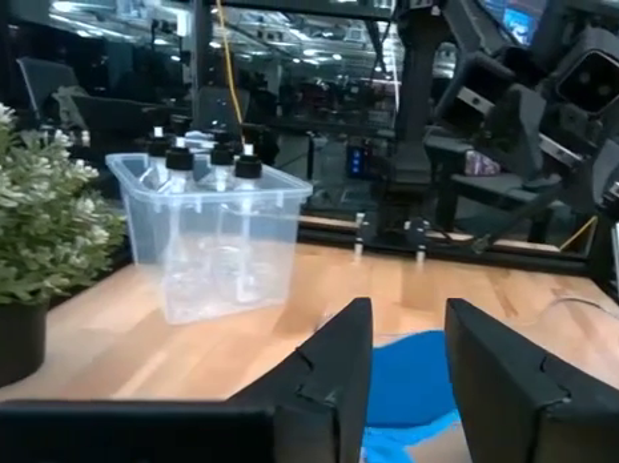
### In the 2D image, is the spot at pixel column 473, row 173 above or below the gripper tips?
above

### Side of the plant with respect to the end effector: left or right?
left

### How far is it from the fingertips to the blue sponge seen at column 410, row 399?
roughly 0.129 metres

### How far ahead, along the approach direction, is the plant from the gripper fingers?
roughly 0.193 metres

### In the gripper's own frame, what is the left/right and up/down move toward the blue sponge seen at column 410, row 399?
right: 0.010 metres, down: 0.096 metres

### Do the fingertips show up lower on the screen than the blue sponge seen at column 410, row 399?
no

